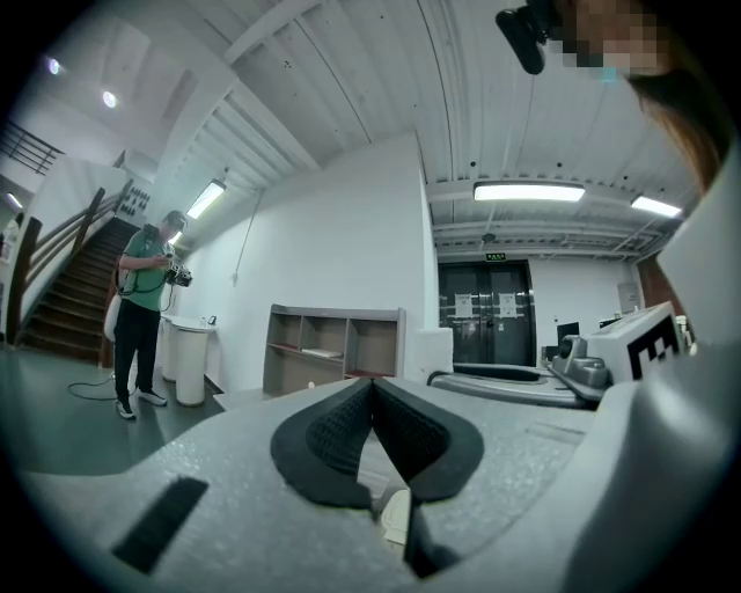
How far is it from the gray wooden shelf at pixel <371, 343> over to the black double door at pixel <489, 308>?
123.3 inches
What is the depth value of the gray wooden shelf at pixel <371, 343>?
35.5 inches
